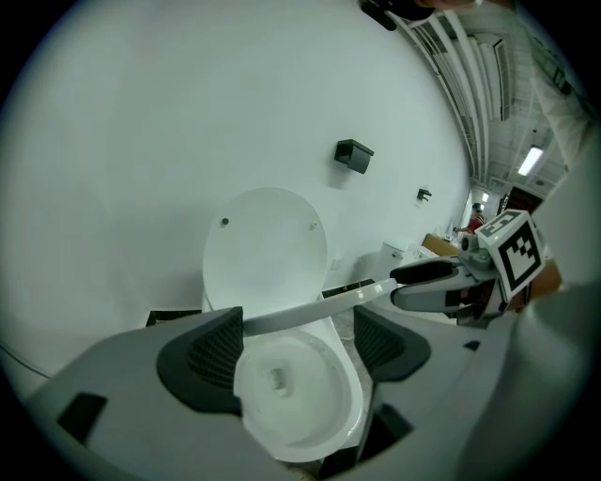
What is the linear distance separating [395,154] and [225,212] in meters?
1.14

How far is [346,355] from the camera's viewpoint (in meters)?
0.34

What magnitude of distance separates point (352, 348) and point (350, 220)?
833mm

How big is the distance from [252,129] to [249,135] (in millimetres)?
30

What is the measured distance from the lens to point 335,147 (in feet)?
2.07

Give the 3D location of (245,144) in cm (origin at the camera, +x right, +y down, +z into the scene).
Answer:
(-21.2, -37.6, 48.1)

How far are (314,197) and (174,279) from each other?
33.19 inches

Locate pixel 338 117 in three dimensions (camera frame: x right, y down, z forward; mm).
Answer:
(197, -605, 565)

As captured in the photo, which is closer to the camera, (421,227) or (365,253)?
(365,253)

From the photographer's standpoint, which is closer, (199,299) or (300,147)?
(300,147)

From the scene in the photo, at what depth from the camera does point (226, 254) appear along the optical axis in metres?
0.33

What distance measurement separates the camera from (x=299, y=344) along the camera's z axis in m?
0.44

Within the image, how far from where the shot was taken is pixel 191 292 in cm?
63.9

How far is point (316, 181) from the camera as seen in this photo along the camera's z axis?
67.7 cm

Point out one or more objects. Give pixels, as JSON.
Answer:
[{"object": "white plastic toilet seat ring", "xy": [317, 304]}]

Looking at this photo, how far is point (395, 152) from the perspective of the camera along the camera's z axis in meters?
0.81

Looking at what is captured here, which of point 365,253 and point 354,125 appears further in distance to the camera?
point 365,253

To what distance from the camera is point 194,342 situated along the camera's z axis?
38 millimetres
